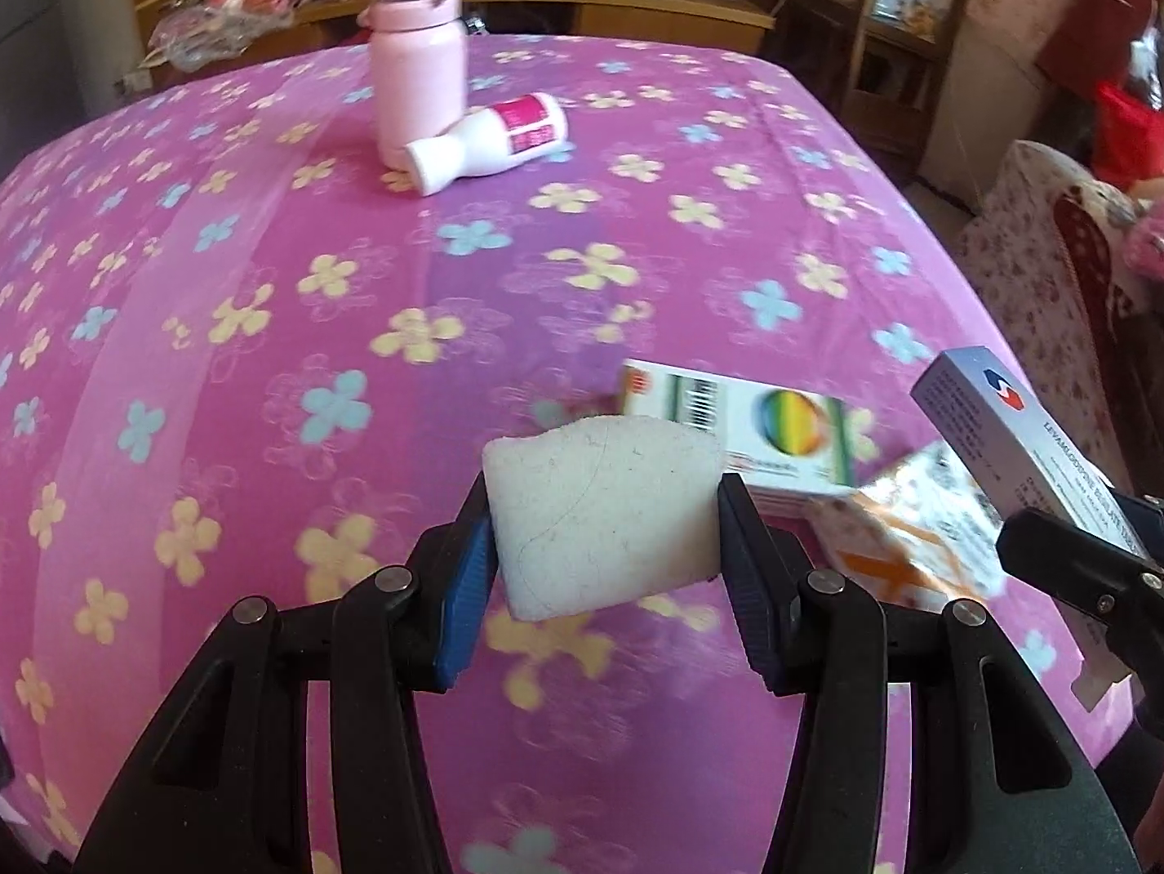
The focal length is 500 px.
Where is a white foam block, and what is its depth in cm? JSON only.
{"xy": [604, 508], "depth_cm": 10.0}
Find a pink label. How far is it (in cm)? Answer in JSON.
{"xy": [526, 121], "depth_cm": 31.1}
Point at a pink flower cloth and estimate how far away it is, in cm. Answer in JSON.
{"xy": [241, 364], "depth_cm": 21.5}
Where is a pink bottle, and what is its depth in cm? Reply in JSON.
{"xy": [418, 33], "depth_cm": 25.2}
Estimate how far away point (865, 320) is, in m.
0.292
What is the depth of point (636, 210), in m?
0.329
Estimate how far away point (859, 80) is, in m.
1.190
